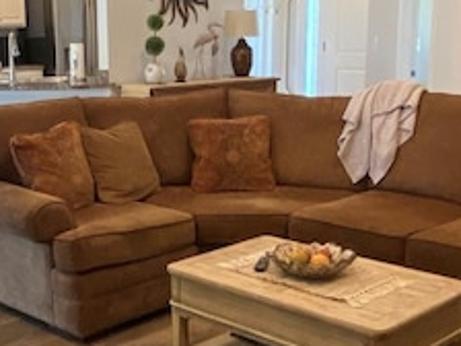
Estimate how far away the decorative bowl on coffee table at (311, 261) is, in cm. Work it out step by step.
Opposite edges: (268, 256), (356, 259)
Physical size ~ 30.3 cm
Size in pixels = sqrt((356 - 268)**2 + (259 - 256)**2) = 88 px
Focal length ~ 770 px
Distance from the camera = focal length * physical size / size in pixels = 770 * 30.3 / 88 = 265.1 cm
